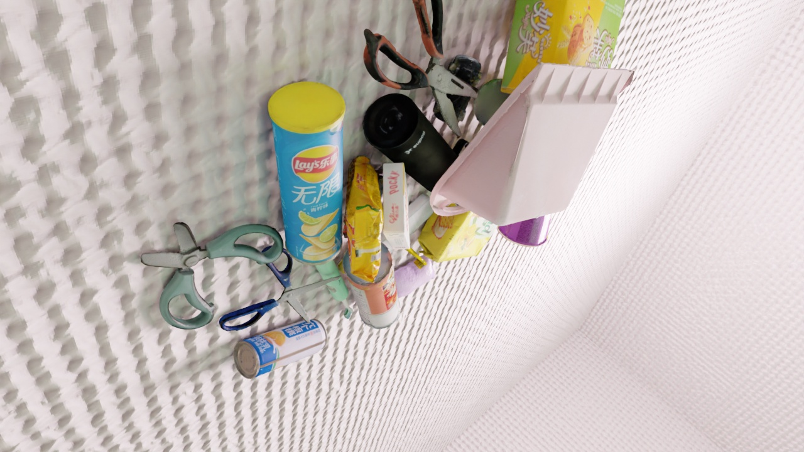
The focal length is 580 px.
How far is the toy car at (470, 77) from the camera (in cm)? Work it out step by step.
Edge pixels: (461, 54), (442, 120)
Actual size across the view ~ 8.8 cm
Size in the image = sqrt((461 - 442)**2 + (120 - 54)**2) = 69 px
Depth = focal length * actual size / size in the image = 580 * 8.8 / 69 = 74.0 cm
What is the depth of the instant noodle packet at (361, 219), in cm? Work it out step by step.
Edge pixels: (364, 156), (364, 281)
Actual size across the view ~ 14.8 cm
Size in the image = 281 - 156 = 125 px
Depth = focal length * actual size / size in the image = 580 * 14.8 / 125 = 68.7 cm
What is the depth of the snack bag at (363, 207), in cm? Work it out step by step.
Edge pixels: (363, 160), (363, 241)
Actual size across the view ~ 10.8 cm
Size in the image = 241 - 160 = 81 px
Depth = focal length * actual size / size in the image = 580 * 10.8 / 81 = 77.3 cm
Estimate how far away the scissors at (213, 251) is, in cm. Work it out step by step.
Edge pixels: (166, 322), (269, 226)
Actual size across the view ~ 15.4 cm
Size in the image = sqrt((269 - 166)**2 + (322 - 226)**2) = 141 px
Depth = focal length * actual size / size in the image = 580 * 15.4 / 141 = 63.3 cm
